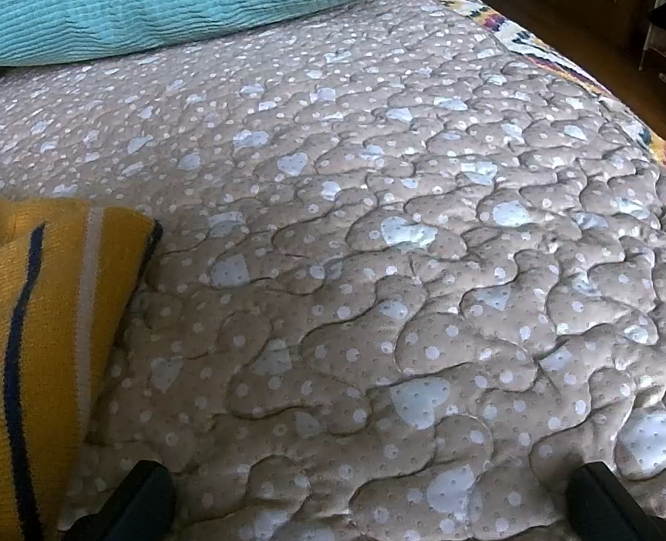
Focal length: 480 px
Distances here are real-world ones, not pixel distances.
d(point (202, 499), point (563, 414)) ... 0.09 metres.
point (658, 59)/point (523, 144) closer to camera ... Point (523, 144).
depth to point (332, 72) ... 0.25 metres.
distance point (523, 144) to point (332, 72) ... 0.12 metres.
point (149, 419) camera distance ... 0.11 metres.
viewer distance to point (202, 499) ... 0.10 metres.
